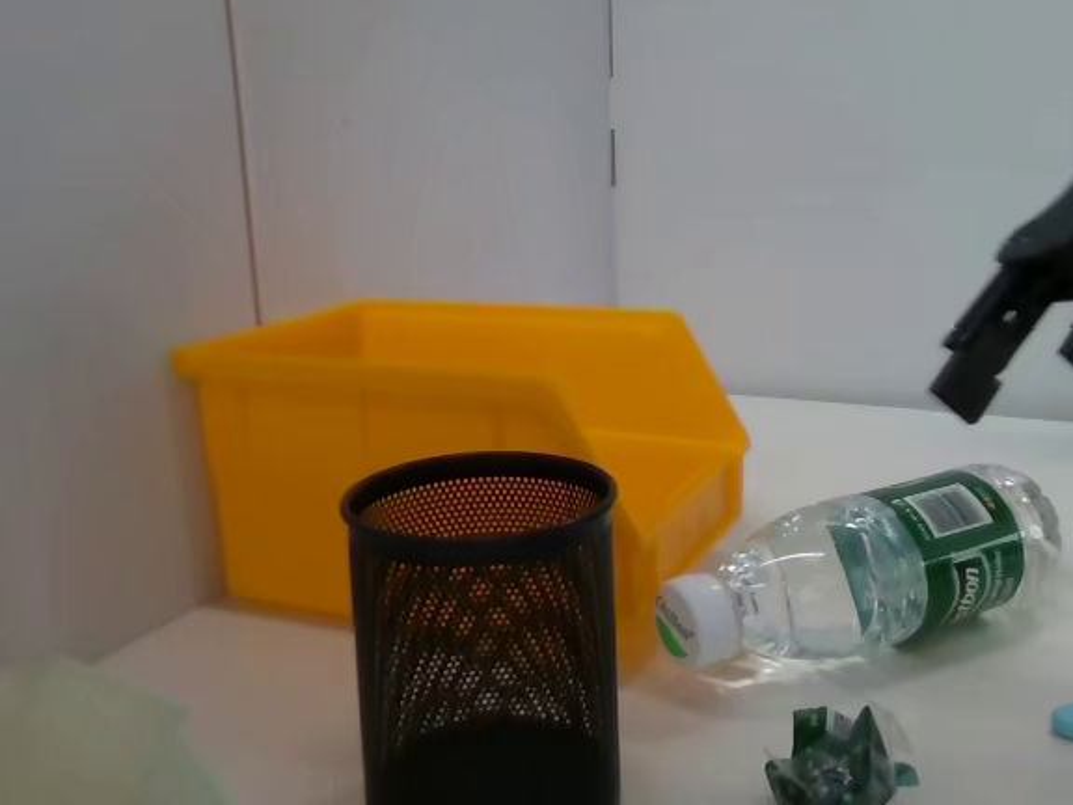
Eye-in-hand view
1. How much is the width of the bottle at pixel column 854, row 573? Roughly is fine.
Around 6 centimetres, I'd say.
